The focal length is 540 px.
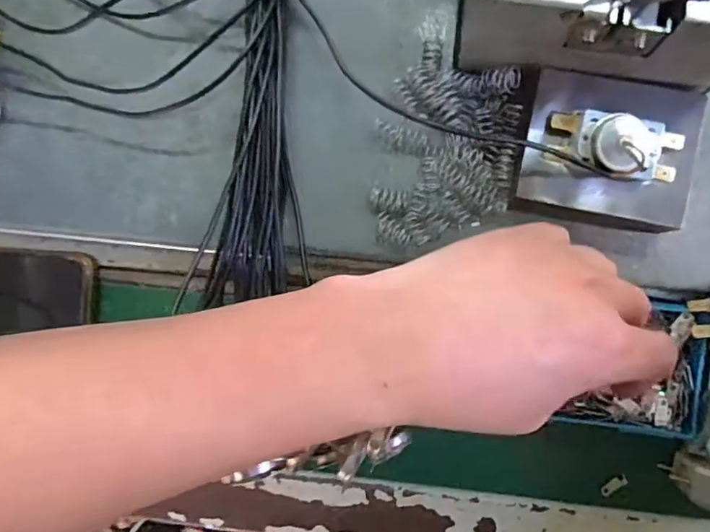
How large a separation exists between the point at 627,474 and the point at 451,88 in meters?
0.24

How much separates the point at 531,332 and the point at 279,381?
0.09m

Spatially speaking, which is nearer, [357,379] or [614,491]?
[357,379]

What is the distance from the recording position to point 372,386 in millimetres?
176

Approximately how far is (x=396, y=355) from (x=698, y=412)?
19.9 centimetres

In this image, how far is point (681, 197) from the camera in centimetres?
24.7

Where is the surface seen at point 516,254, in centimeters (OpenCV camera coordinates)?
(6.4, -0.5, 20.8)

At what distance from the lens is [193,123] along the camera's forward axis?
0.31m

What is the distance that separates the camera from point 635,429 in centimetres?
27.8

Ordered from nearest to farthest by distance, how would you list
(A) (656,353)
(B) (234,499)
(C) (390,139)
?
(A) (656,353) < (C) (390,139) < (B) (234,499)

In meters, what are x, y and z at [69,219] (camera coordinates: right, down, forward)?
(-0.157, -0.026, 0.313)

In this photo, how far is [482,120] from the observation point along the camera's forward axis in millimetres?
275

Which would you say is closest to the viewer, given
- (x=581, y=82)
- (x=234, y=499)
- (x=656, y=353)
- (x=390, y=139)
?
(x=656, y=353)

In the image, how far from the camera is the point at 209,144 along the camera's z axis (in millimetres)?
305

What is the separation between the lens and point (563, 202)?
253 mm

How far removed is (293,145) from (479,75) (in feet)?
0.34

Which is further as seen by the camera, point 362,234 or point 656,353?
point 362,234

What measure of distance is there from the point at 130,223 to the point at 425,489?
0.23 meters

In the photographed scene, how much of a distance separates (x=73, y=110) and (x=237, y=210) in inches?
4.71

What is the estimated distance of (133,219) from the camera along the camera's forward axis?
0.996ft

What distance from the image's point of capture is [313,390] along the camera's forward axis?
0.565 ft

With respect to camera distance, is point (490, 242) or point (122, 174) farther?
point (122, 174)

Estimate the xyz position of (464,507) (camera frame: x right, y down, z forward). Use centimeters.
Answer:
(6.4, 13.9, 30.7)
